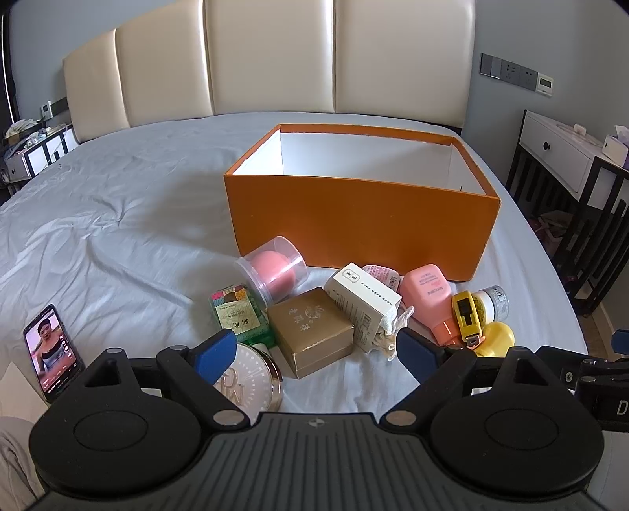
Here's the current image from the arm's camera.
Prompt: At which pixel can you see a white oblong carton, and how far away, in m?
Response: [366, 299], 0.238 m

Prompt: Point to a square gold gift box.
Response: [315, 330]

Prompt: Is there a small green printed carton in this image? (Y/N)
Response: Y.

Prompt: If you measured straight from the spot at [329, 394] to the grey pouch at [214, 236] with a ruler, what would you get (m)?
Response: Not in view.

